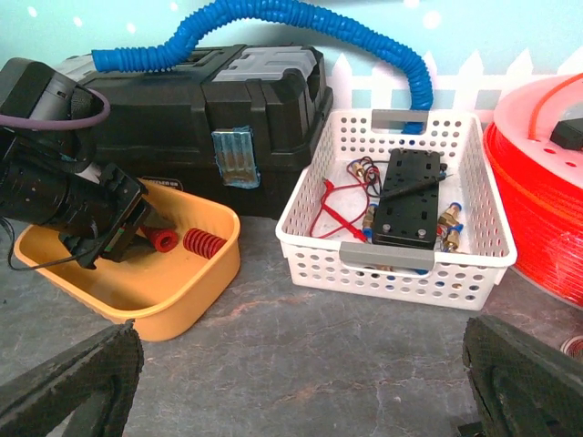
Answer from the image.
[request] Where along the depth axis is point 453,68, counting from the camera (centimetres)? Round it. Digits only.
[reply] 47
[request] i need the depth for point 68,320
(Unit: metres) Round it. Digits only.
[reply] 0.38
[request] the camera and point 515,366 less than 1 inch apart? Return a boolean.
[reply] false
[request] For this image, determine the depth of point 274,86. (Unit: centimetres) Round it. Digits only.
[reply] 36
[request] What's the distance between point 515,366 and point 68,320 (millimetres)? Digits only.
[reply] 427
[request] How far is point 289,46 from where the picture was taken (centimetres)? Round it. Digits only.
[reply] 44
